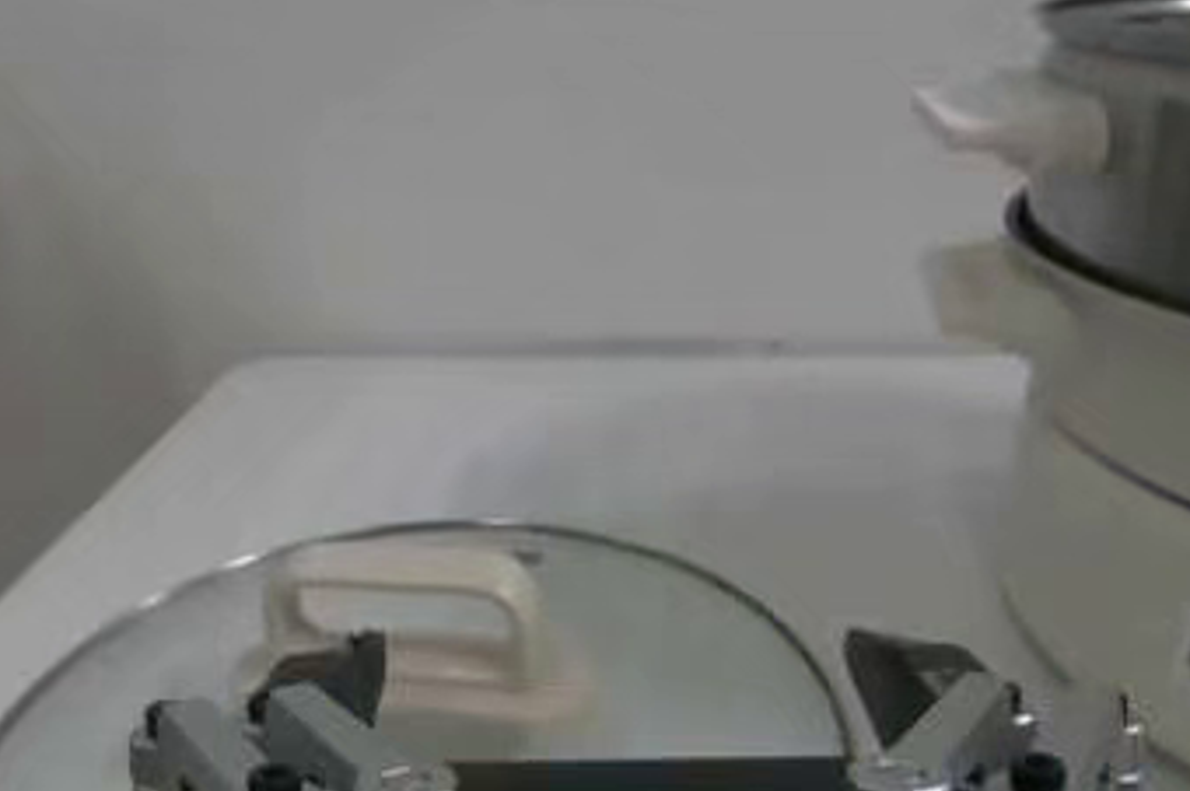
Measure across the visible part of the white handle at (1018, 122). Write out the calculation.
True span ~ 4.9 cm
Edge pixels: (929, 122), (1107, 122)
Span in pixels = 1107 - 929 = 178 px
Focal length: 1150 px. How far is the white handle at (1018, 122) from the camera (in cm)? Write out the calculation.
Distance from the camera = focal length * true span / span in pixels = 1150 * 4.9 / 178 = 31.7 cm
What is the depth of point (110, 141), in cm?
70.7
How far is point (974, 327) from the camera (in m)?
0.372
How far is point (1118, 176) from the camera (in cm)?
32.0
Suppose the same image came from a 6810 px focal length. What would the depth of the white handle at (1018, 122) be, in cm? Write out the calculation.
Distance from the camera = focal length * true span / span in pixels = 6810 * 4.9 / 178 = 187.5 cm
